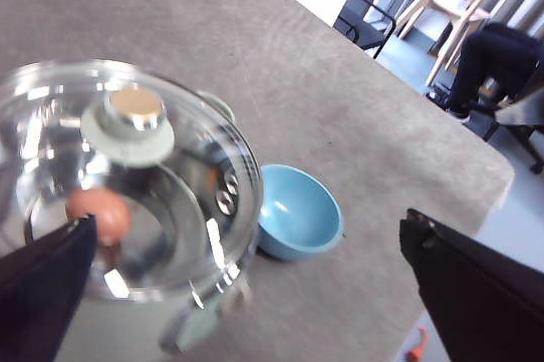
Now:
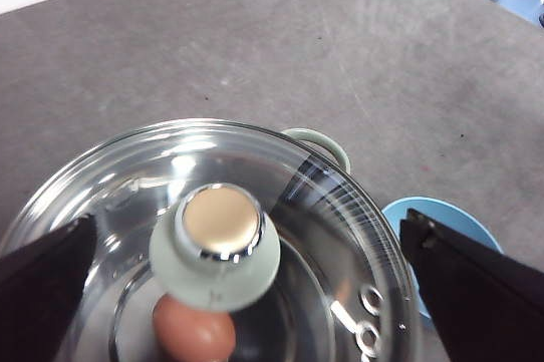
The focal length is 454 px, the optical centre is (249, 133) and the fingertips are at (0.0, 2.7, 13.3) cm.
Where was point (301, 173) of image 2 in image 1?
[193, 117]
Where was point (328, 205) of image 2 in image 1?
[209, 138]
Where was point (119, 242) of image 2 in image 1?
[53, 151]
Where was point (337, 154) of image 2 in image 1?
[227, 112]
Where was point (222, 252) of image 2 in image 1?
[134, 121]
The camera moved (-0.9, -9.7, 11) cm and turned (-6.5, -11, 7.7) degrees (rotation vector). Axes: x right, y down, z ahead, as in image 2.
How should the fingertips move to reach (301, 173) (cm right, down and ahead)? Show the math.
In image 1: (193, 117)
Lens distortion: small
With the camera's turn undone = (193, 117) rotated by (6.5, 11, -7.7) degrees = (275, 67)
Parallax in y = 67 - 173 = -106 px
Pixels from centre = 67 - 133 = -66 px
Depth = (focal length * move down - pixels from centre * move ahead) / parallax = (454 * (-9.7) - (-66) * 11) / (-106) = (-4403.8 - (-726)) / (-106) = -3677.8 / (-106) = 34.7 cm
Right of the camera = (x - centre x) * depth / focal length = (301 - 249) * 34.7 / 454 = 4.0 cm
Down from the camera = (y - centre y) * depth / focal length = (173 - 133) * 34.7 / 454 = 3.1 cm
From the fingertips = (right, down, depth) - fingertips = (4.0, 3.1, 34.7) - (0.0, 2.7, 13.3) = (4.0, 0.4, 21.4) cm
Between the fingers? no
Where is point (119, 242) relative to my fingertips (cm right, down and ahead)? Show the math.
In image 1: (53, 151)
Lens distortion: small
With the camera's turn undone = (53, 151) rotated by (6.5, 11, -7.7) degrees = (150, 119)
Parallax in y = 119 - 242 = -123 px
Pixels from centre = 119 - 133 = -14 px
Depth = (focal length * move down - pixels from centre * move ahead) / parallax = (454 * (-9.7) - (-14) * 11) / (-123) = (-4403.8 - (-154)) / (-123) = -4249.8 / (-123) = 34.6 cm
Right of the camera ~ -9.8 cm
Down from the camera ~ 8.2 cm
From the fingertips = (right, down, depth) - fingertips = (-9.8, 8.2, 34.6) - (0.0, 2.7, 13.3) = (-9.8, 5.5, 21.3) cm
Between the fingers? no
